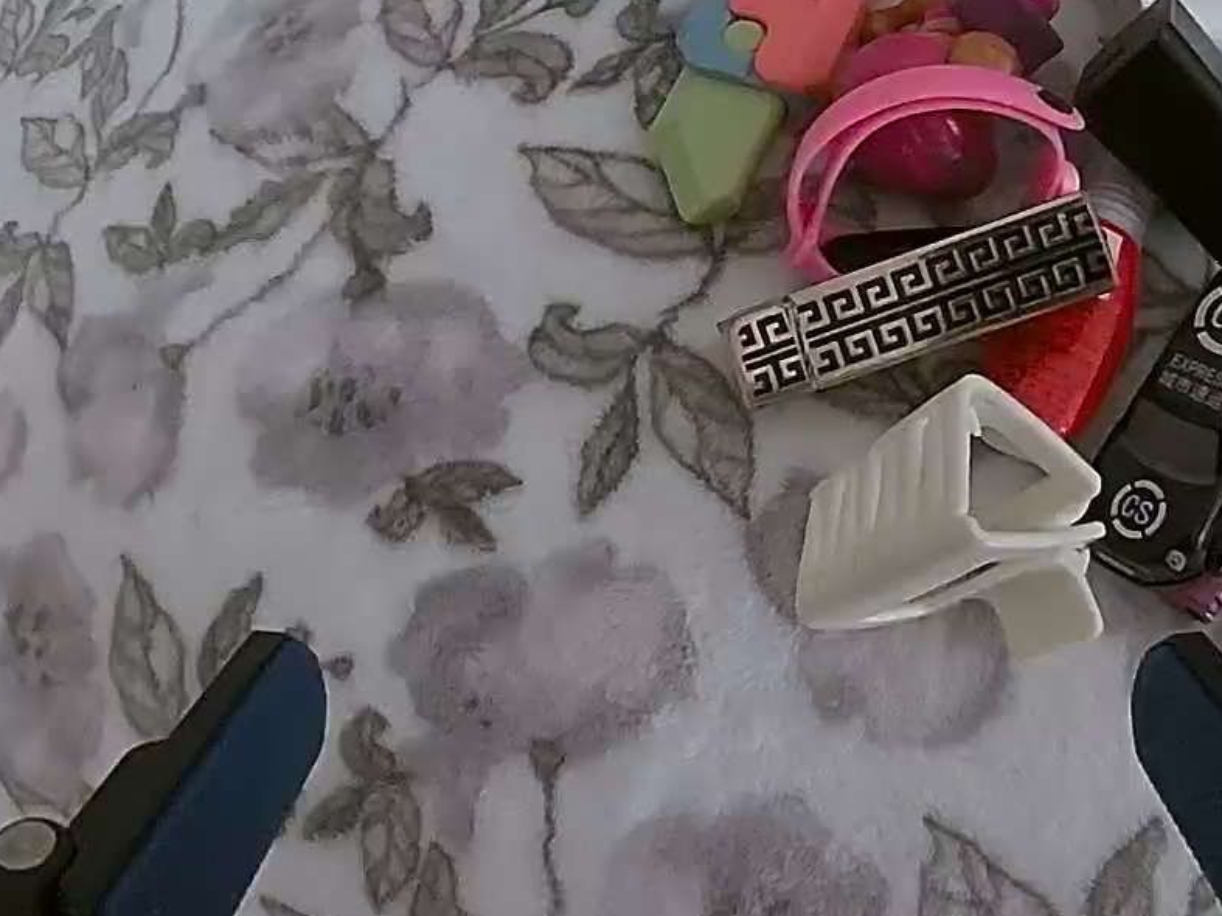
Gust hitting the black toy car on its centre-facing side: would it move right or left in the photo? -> Right.
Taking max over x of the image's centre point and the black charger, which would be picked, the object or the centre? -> The object.
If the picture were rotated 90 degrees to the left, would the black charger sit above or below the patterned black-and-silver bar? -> Above.
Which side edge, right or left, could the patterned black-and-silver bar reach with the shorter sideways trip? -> Right.
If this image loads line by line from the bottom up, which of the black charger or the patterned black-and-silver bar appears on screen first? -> The patterned black-and-silver bar.
